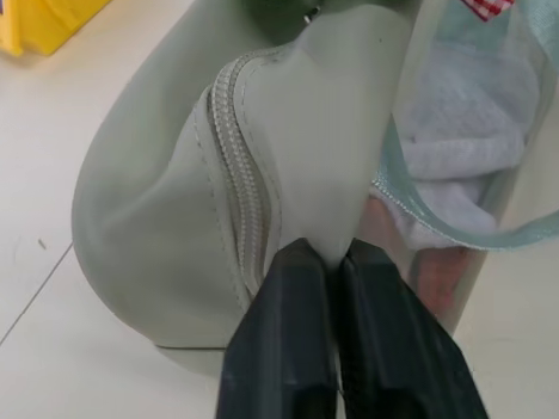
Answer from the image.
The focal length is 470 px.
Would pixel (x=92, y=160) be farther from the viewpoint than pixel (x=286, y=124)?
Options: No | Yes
Yes
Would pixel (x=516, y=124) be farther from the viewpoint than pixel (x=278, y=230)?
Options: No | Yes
Yes
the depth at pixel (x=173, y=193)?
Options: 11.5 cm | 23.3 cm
11.5 cm
